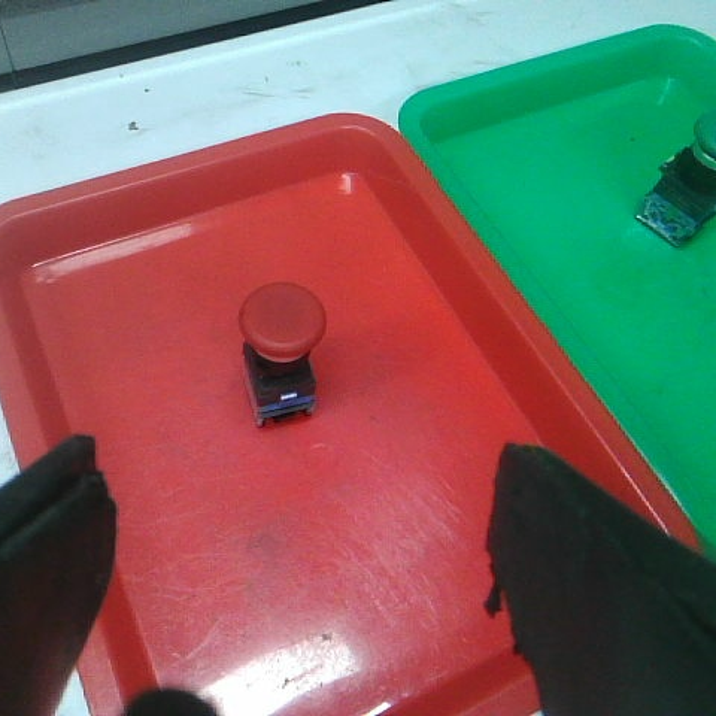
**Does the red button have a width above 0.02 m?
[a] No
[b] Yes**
b

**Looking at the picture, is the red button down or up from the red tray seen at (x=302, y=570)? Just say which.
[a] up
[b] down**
a

